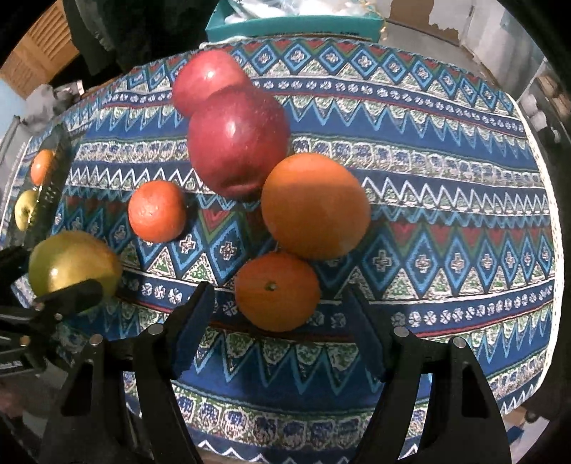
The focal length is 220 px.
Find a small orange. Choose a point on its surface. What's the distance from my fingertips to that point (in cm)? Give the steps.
Where the fingertips would meet: at (278, 291), depth ~ 12.9 cm
Small orange: at (277, 291), depth ~ 10.0 cm
Ahead = object depth - fingertip depth = 10.0 - 12.9 = -2.9 cm
Right of the fingertips ~ -0.1 cm
Down from the fingertips ~ -0.8 cm
Total distance = sqrt(ahead**2 + right**2 + down**2) = sqrt((-2.9)**2 + (-0.1)**2 + (-0.8)**2) = 3.0 cm
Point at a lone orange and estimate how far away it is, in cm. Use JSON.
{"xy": [157, 211], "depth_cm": 12.7}
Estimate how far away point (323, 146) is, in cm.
17.0
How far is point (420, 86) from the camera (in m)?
0.162
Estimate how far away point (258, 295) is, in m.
0.101
